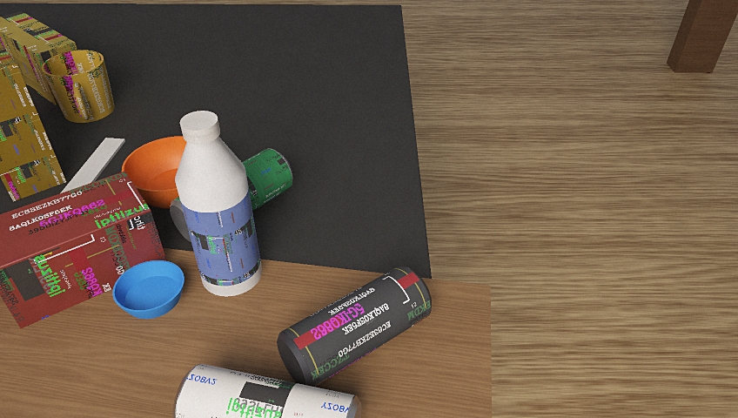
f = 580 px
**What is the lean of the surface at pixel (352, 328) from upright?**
55°

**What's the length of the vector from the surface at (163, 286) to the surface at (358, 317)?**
21.3 cm

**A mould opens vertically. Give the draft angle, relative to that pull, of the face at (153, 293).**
90°

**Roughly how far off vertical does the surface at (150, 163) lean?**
26°

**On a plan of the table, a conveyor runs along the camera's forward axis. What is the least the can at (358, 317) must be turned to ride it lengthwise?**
53°

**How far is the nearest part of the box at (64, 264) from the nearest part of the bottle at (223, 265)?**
3.8 cm

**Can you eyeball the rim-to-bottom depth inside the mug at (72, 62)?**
6.8 cm

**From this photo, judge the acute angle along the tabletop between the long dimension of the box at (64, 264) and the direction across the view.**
36°

